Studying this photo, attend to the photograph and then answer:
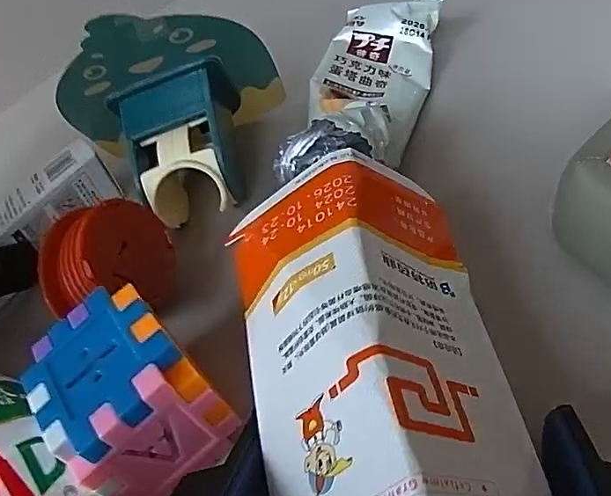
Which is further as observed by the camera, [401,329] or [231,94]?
[231,94]

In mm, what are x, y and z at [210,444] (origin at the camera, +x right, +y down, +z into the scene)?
(-25, 48, 128)

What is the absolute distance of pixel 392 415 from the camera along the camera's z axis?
84mm

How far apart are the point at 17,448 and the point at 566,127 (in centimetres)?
20.5

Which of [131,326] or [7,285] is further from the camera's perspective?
[7,285]

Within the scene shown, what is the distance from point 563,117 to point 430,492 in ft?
0.535

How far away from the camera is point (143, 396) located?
0.109 meters

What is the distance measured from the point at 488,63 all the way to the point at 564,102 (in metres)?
0.044

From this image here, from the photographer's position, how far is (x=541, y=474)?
0.087 meters

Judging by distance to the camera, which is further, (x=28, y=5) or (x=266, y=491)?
(x=28, y=5)

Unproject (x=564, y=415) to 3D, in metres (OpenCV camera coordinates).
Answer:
(0.050, 0.033, 0.094)

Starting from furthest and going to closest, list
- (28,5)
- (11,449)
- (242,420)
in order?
(28,5)
(242,420)
(11,449)

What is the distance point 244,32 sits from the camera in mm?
171

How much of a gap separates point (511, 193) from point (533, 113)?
47 millimetres

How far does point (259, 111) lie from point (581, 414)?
0.560ft

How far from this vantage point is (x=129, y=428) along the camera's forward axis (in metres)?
0.109

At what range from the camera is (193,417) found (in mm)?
119

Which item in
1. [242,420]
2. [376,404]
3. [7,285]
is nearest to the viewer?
[376,404]

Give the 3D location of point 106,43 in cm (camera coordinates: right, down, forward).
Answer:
(-6.3, -6.2, 15.0)

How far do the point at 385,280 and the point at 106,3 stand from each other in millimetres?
377

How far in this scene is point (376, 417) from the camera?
8.6 cm

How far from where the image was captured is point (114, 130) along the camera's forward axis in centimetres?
19.9

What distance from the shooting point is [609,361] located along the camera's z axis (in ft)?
0.394
